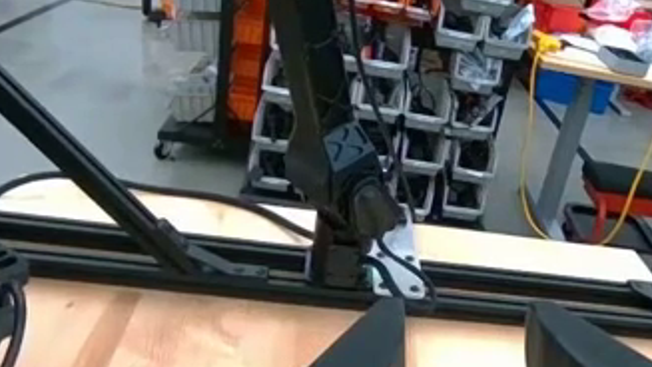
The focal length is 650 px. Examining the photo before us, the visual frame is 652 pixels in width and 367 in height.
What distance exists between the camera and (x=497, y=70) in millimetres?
2092

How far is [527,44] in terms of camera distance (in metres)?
2.022

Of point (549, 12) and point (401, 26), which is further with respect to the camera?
point (549, 12)

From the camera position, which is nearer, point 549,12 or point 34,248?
point 34,248

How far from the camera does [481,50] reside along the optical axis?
203.5 cm

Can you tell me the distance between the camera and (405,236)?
0.631 meters

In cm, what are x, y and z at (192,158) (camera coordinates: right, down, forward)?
(-53.3, -9.9, 270.6)

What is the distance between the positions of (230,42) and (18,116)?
6.656 ft

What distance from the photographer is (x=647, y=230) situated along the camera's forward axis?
2346mm

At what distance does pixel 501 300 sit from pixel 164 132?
7.514ft

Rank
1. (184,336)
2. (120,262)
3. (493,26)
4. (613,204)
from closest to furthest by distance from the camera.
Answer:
(184,336) → (120,262) → (493,26) → (613,204)

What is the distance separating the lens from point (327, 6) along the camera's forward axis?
470 mm

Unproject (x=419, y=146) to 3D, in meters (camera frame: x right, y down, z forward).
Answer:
(0.338, -0.130, 2.259)

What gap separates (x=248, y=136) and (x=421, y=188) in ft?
2.488

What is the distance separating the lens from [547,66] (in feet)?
6.863

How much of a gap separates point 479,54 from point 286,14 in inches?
67.01

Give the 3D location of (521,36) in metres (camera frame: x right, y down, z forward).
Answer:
(0.626, -0.467, 2.005)

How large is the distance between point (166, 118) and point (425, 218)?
1.385 meters

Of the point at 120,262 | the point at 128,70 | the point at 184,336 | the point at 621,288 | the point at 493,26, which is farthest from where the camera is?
the point at 128,70

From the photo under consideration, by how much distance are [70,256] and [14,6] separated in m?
4.273

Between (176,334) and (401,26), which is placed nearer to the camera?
(176,334)

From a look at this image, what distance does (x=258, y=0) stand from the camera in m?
2.375

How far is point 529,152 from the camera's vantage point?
3132 mm
